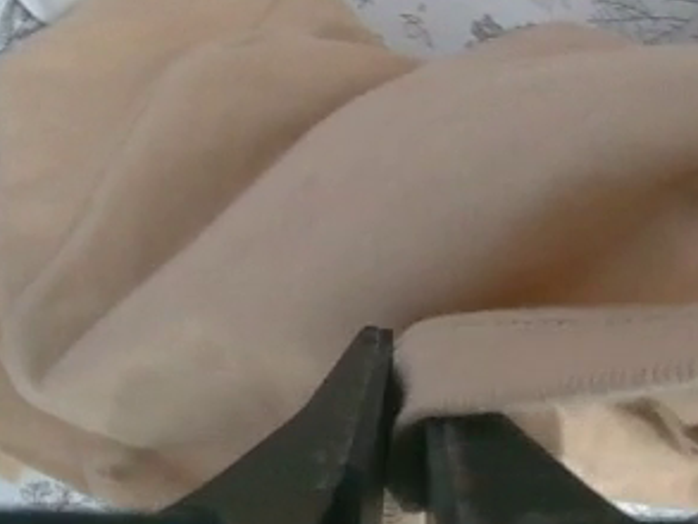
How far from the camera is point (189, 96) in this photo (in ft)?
0.878

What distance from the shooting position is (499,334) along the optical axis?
115 millimetres

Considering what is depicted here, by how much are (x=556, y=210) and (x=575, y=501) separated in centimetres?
6.6

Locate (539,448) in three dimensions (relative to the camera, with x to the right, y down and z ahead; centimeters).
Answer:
(2.0, 2.0, 9.6)

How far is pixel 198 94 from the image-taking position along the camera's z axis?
268 millimetres

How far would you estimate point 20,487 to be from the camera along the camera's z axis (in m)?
0.294

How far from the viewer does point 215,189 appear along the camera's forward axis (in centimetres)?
27.0

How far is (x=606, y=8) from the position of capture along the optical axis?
0.366 meters

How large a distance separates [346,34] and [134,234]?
10.5cm

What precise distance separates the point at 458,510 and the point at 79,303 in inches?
7.82

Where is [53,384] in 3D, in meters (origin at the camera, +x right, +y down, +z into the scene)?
(-0.077, 0.032, 0.249)

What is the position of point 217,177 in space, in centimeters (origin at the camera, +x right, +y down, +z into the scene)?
(-3.7, -2.4, 27.0)

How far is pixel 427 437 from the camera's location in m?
0.103

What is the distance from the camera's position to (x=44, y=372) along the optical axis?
256mm

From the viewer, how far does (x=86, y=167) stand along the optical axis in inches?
10.60

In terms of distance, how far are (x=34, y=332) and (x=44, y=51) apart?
0.082 metres
